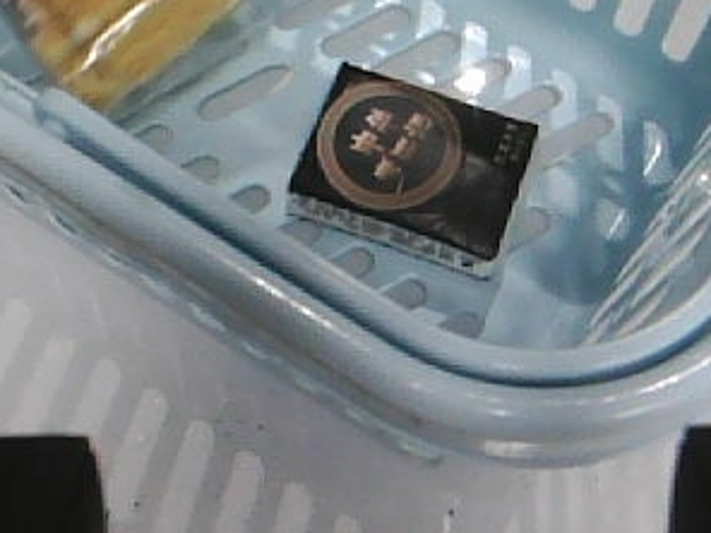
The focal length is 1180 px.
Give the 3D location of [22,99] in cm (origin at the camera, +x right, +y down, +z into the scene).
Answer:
(-6.8, -3.4, 24.1)

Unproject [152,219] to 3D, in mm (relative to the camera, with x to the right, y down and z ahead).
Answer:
(-38, -9, 223)

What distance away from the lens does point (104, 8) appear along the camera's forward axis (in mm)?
384

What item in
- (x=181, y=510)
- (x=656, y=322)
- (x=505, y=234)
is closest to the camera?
(x=656, y=322)

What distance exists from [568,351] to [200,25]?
0.22 m

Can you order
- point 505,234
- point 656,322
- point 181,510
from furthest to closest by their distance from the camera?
1. point 505,234
2. point 181,510
3. point 656,322

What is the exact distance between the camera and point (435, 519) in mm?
385

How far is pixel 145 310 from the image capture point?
1.346ft

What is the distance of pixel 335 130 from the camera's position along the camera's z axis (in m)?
0.40

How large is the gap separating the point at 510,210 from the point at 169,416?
0.13m

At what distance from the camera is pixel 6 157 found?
0.754 feet

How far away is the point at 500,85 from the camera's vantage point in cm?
43.8

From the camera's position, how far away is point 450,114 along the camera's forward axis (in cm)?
40.0

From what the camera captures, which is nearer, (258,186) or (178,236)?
(178,236)

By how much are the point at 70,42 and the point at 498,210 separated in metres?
0.15

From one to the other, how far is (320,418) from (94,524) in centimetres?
28.8

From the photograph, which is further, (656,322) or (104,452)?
(104,452)

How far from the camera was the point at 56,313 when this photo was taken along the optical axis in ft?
1.34

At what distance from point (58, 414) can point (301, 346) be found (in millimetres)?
204

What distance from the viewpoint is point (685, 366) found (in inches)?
8.19

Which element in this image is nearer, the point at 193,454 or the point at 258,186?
the point at 193,454

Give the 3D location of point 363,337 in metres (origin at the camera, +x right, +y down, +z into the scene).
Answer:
(0.002, 0.013, 0.212)

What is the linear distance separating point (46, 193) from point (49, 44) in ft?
0.56
